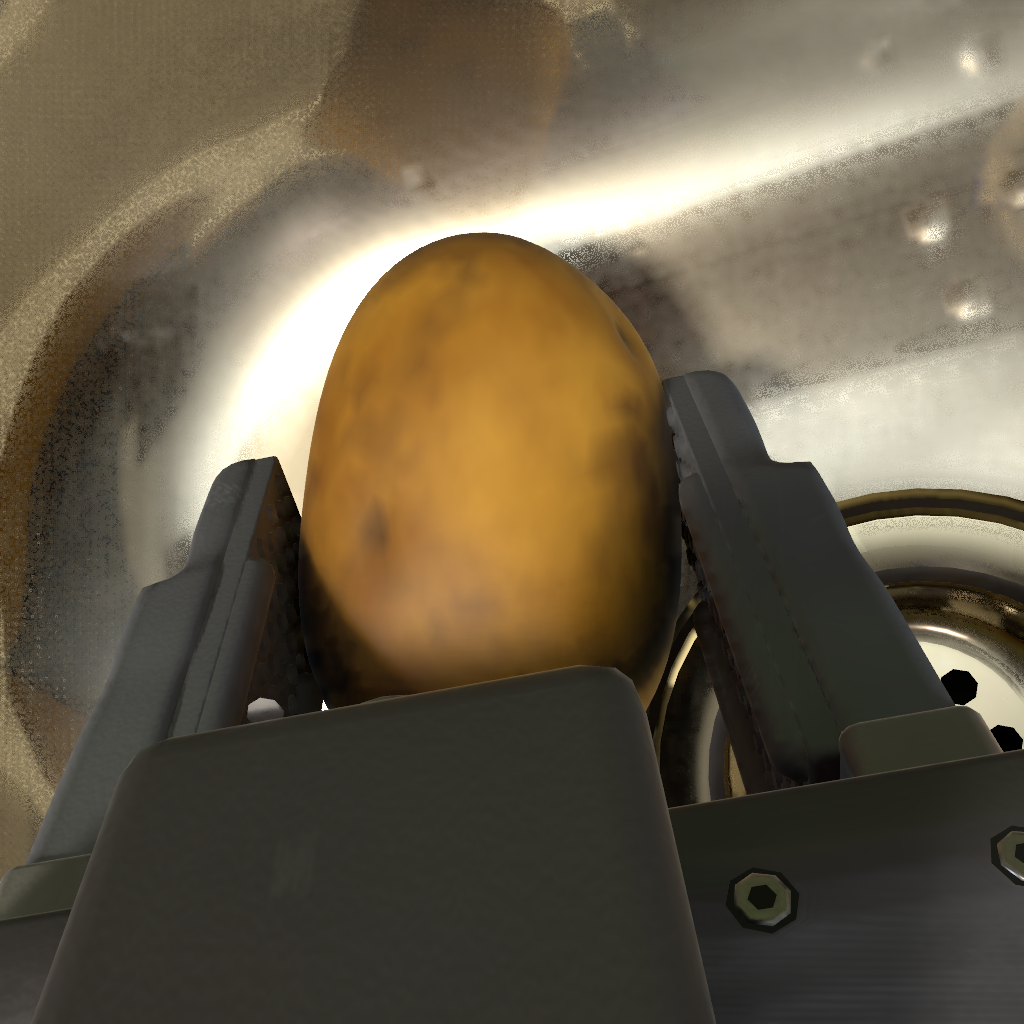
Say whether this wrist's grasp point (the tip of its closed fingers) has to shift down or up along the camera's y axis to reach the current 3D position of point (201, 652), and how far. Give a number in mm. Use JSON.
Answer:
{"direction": "down", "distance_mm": 21}

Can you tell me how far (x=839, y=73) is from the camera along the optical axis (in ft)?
0.519

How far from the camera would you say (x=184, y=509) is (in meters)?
0.184

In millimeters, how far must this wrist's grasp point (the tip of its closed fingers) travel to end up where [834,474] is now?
59

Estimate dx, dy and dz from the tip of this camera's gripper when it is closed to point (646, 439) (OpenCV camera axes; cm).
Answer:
(2.3, -0.6, -2.4)

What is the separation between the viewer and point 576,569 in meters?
0.124

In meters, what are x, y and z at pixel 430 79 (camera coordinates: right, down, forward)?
(-0.013, -0.071, 0.159)

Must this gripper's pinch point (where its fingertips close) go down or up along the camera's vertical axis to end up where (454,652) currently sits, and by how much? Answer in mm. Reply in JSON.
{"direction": "down", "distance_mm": 22}

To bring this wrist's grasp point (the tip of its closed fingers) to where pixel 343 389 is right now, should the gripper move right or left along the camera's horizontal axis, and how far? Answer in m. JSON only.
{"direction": "left", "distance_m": 0.019}

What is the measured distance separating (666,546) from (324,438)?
0.051 meters

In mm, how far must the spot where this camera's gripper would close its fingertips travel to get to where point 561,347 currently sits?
35

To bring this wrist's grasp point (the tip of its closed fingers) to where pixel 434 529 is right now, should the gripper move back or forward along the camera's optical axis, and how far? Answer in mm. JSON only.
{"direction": "back", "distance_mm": 33}

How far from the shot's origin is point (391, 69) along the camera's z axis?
156 millimetres

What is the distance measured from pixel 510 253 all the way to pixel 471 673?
0.195ft

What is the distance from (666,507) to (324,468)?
0.048m

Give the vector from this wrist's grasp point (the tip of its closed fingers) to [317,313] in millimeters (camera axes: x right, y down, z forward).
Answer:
(-32, -34, 24)

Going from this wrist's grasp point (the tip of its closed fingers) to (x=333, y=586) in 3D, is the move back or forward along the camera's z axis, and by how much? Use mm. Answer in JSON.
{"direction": "back", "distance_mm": 26}

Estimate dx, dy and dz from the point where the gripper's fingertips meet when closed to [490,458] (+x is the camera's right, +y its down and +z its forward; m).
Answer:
(0.002, -0.003, -0.033)

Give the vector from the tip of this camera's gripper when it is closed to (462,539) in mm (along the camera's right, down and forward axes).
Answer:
(-2, 7, -34)

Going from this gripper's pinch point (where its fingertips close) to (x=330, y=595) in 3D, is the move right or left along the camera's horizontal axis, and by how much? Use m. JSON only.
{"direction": "left", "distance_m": 0.020}
